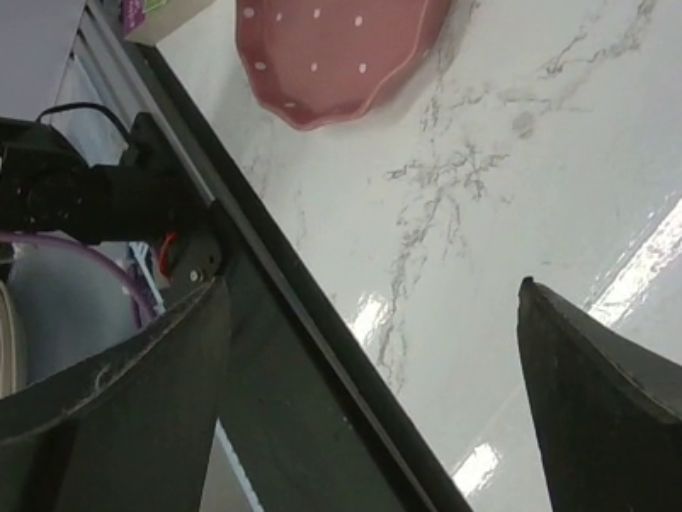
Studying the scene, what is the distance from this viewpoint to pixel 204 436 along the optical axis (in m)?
0.13

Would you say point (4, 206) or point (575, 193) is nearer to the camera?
point (575, 193)

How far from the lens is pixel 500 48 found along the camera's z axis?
1.065 ft

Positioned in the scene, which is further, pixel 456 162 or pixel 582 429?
pixel 456 162

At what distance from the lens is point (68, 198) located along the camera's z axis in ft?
1.58

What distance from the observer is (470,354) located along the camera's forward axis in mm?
344

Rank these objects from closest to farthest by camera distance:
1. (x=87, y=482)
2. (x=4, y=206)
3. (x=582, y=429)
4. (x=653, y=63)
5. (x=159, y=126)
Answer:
(x=87, y=482) → (x=582, y=429) → (x=653, y=63) → (x=4, y=206) → (x=159, y=126)

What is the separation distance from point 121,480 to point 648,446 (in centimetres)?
6.7

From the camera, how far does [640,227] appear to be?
27.4 centimetres

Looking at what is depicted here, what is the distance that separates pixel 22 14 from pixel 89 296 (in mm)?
313

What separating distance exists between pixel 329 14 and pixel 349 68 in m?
0.04

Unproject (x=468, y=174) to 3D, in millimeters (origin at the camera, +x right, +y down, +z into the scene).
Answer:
(67, -43, 342)

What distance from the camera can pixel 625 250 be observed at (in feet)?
0.92

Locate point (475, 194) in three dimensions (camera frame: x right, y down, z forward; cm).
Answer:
(7.0, -3.2, 33.9)

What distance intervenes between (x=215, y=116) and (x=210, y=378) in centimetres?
42.8

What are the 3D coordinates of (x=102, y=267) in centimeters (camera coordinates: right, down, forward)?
(-23.0, 1.0, 66.1)

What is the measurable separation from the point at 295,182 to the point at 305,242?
42 millimetres

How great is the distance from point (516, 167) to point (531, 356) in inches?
7.86

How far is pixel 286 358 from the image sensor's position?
1.504 feet

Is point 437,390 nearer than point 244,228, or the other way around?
point 437,390

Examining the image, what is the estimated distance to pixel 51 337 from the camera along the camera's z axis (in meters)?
0.80

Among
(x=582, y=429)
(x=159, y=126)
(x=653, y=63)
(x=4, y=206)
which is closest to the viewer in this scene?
(x=582, y=429)

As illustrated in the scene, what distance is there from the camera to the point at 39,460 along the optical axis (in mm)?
70
